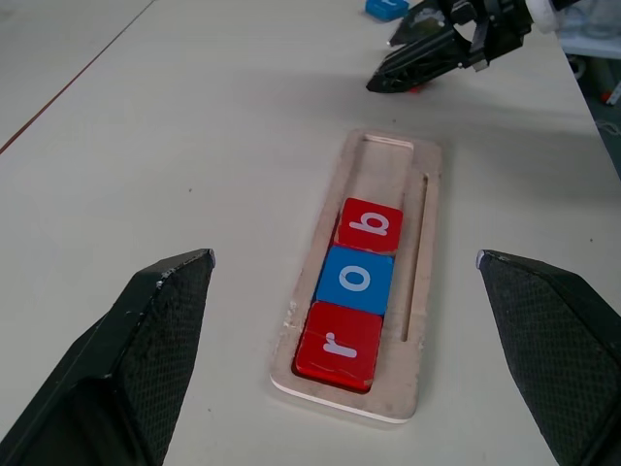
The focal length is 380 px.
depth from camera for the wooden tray 17.7 centimetres
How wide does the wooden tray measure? 5.9 centimetres
